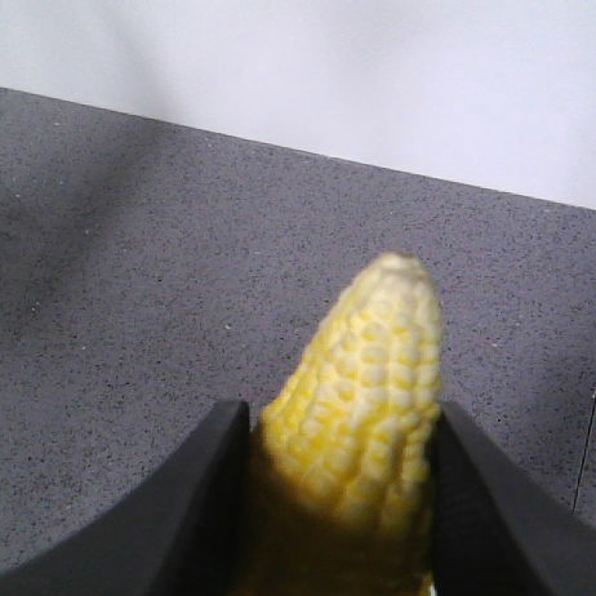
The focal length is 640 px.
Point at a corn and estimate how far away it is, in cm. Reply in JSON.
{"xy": [338, 484], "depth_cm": 9.9}
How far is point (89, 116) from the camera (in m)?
0.679
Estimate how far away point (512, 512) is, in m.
0.080
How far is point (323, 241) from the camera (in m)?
0.548
